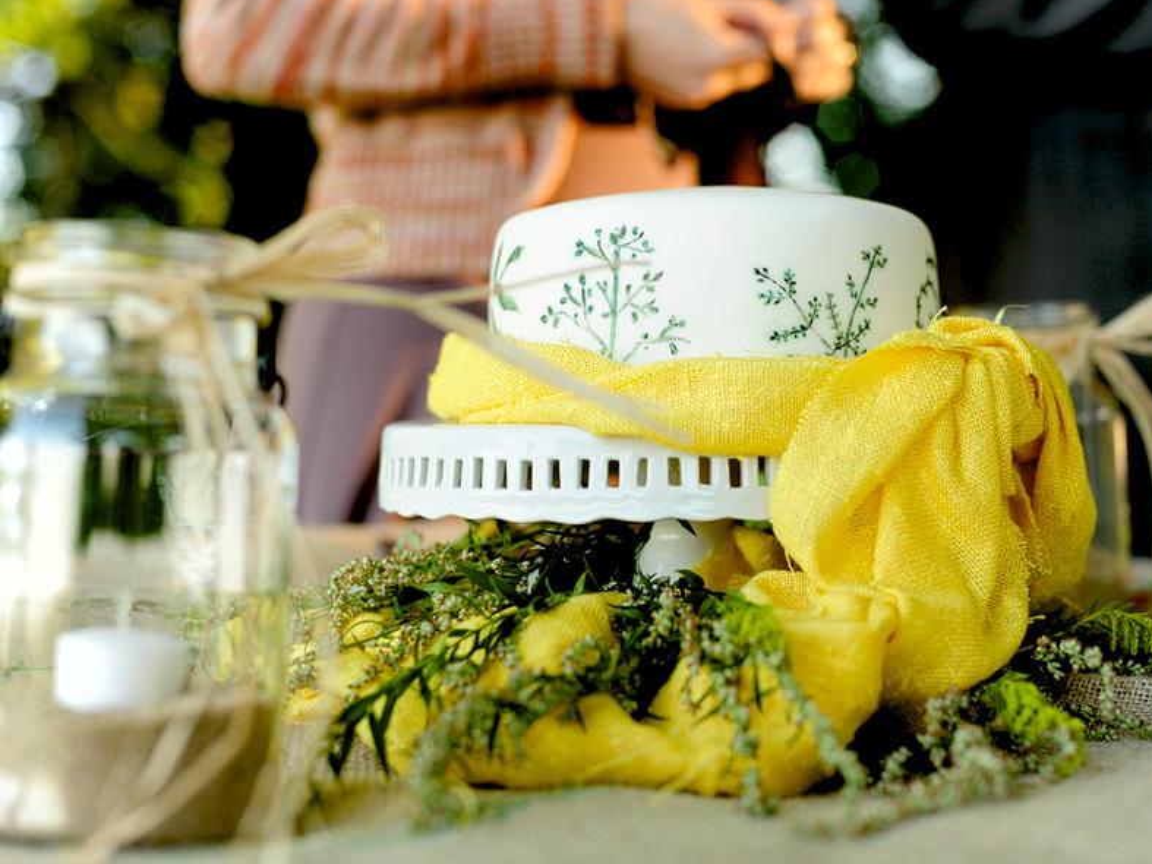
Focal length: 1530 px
Input: Depth-wise, which is further back, the white candle in jar at [117, 668] or the white cake stand at [573, 483]?
Output: white cake stand
Input: How long is the glass jar at [1094, 432] in reality? Report lengths in centimetres. Number only.
Output: 17.7
Input: What's the overall length of the white candle in jar at [117, 668]? Report lengths in centimetres. Number only.
Output: 4.2
Input: camera to the jar with twine wrap at [1105, 429] distance pls
Report lengths in centimetres. Number only.
Output: 90.4
Input: Estimate the distance between the camera and the glass jar at [1094, 432]. Report lengths in centimetres. Number only.
Output: 89.6
